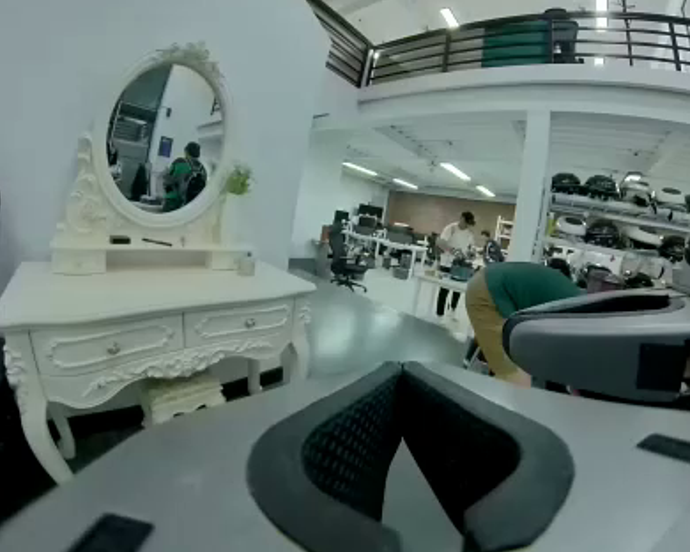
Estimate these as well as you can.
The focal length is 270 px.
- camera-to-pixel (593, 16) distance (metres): 1.24
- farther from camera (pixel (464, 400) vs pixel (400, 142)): pixel (400, 142)
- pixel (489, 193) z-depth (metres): 4.42
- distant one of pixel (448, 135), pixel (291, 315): pixel (448, 135)
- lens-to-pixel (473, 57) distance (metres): 2.27
